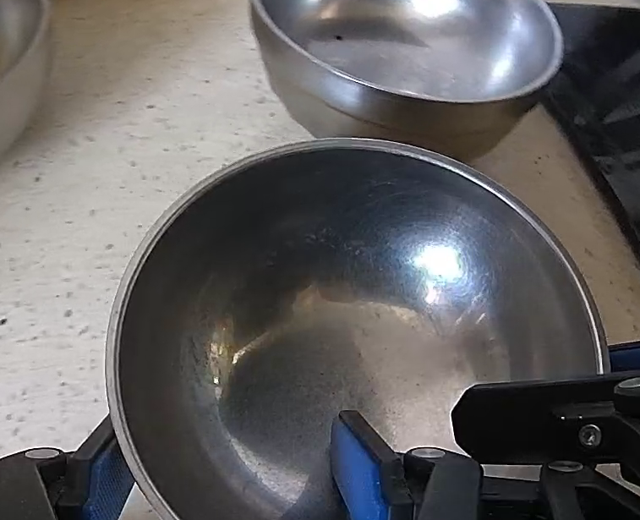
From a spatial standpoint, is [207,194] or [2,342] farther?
[2,342]

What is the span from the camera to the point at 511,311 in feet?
0.530

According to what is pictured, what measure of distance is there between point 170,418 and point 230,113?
147 mm

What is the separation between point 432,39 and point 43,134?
0.160 metres

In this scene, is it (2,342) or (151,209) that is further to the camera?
(151,209)

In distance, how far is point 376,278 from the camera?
174 millimetres

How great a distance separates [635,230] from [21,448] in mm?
235

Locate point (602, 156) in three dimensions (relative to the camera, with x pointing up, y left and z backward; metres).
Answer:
(0.045, -0.123, -0.252)

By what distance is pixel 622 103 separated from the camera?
10.93 inches

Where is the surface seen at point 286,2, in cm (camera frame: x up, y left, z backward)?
(9.4, 1.1, -21.8)

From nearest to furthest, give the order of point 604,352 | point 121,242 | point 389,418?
point 604,352
point 389,418
point 121,242

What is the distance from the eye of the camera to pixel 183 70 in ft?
0.853

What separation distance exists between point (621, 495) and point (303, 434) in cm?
8.7

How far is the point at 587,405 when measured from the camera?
10.6 cm

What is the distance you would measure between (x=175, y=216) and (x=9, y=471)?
2.84 inches

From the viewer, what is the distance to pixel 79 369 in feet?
0.596

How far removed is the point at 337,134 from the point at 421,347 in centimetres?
7.5

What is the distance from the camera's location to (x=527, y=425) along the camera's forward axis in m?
0.115

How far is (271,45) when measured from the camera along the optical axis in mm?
191

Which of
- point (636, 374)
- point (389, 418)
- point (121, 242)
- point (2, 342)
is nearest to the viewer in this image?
point (636, 374)

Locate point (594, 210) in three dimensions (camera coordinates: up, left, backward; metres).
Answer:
(0.021, -0.114, -0.244)

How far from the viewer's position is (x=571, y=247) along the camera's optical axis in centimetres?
23.1

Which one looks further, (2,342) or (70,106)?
(70,106)
